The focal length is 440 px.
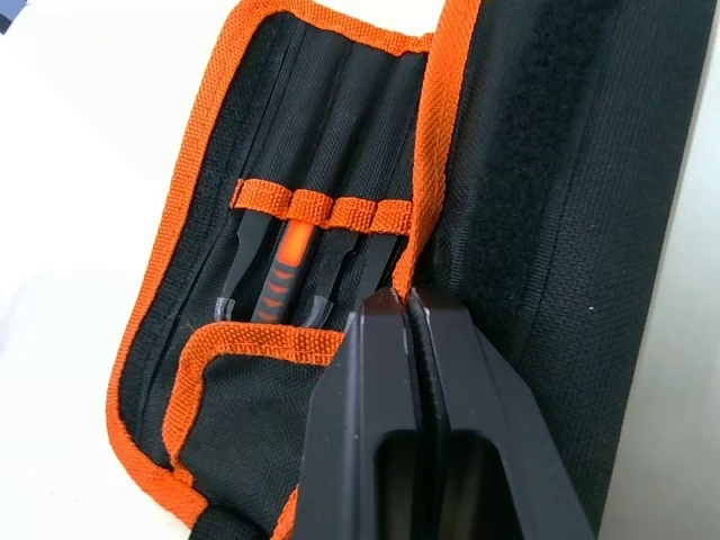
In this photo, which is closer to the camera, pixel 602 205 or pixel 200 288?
pixel 602 205

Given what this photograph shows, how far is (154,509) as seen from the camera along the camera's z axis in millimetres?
113

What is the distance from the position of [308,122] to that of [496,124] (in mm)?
56

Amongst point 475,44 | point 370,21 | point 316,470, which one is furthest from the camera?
point 370,21

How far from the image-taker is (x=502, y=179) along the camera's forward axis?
96 millimetres

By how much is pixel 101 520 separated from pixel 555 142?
15.2 cm

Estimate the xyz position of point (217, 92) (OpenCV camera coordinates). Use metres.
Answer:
(-0.043, -0.053, 0.133)

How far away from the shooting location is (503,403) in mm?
62

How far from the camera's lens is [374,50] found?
0.133 metres

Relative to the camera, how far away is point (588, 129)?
0.097m

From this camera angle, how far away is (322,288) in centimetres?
11.5

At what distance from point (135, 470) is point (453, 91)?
128mm

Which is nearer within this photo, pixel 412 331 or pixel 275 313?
pixel 412 331

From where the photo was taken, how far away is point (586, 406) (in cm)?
8.4

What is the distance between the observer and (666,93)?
0.098 meters

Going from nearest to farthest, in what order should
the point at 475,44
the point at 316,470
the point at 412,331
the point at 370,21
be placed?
the point at 316,470
the point at 412,331
the point at 475,44
the point at 370,21

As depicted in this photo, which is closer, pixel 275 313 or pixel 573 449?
pixel 573 449

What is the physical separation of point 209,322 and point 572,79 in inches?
4.28

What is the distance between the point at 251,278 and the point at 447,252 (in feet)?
0.182

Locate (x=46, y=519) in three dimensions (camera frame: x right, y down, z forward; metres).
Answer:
(-0.090, 0.073, 0.126)

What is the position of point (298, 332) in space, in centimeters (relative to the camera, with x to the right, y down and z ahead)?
(-1.5, 1.6, 10.9)

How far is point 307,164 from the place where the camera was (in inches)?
5.01
